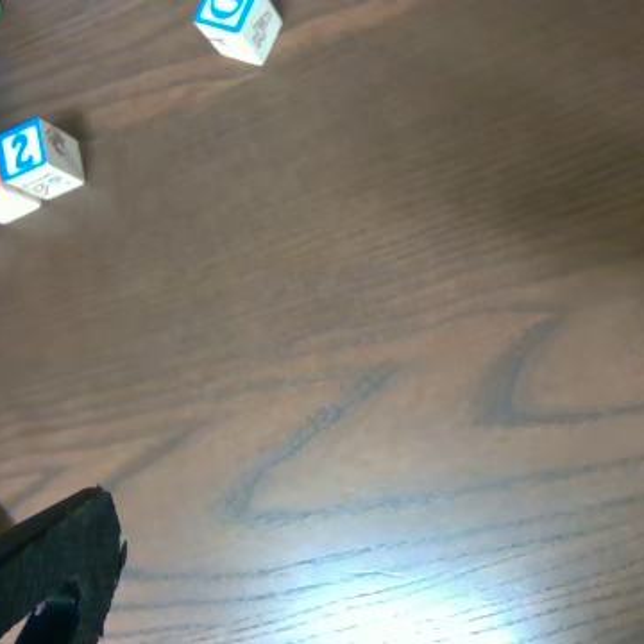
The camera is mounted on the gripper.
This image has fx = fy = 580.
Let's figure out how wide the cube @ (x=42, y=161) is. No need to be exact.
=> I'd estimate 44 millimetres.
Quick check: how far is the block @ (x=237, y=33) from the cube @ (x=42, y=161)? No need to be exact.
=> approx 125 millimetres
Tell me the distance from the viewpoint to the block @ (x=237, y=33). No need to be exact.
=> The depth is 297 millimetres.
